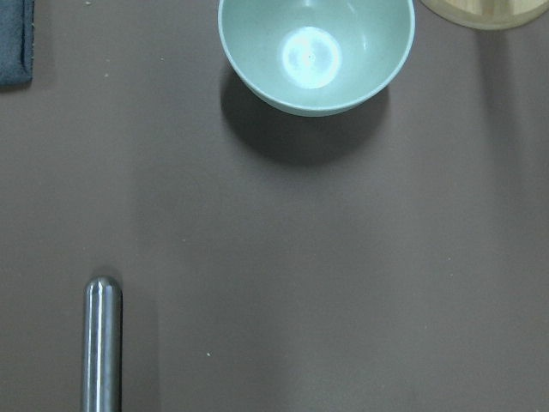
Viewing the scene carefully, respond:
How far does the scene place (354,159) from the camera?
311 mm

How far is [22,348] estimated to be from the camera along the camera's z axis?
28.8 cm

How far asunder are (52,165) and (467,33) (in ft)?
1.16

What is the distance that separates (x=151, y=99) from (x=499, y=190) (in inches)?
11.14

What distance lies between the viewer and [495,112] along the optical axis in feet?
1.04

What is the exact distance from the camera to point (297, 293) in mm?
295

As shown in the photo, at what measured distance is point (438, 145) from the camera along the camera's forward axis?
1.027 feet

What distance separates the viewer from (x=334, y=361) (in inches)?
11.33

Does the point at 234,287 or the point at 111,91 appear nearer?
the point at 234,287

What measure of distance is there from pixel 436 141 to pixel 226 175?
0.17 meters

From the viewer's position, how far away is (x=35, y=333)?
0.29m

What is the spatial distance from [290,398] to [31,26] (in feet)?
1.17

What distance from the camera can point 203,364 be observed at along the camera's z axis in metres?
0.29

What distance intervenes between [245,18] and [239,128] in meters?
0.08

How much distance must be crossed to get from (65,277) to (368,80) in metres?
0.27

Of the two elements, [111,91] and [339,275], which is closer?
[339,275]

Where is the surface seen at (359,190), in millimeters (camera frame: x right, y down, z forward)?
(65, -11, 307)

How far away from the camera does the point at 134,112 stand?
1.037 ft

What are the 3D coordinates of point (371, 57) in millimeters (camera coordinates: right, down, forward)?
(72, -111, 299)

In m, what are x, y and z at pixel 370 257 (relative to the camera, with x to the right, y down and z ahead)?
(0.071, 0.040, 0.299)

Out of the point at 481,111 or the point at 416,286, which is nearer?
the point at 416,286
